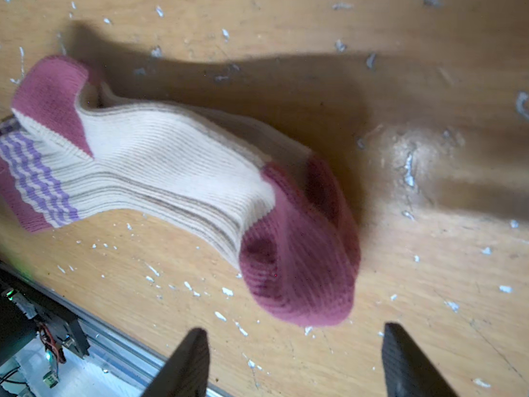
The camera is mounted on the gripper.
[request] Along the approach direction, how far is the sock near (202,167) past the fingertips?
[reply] The fingertips would draw level with the sock near (202,167) after a forward move of 5.9 cm.
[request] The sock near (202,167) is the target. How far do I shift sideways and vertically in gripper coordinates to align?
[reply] The alignment correction needed for the sock near (202,167) in the gripper's frame is 3.6 cm left and 2.4 cm up.
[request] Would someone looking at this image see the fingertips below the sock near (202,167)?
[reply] Yes.
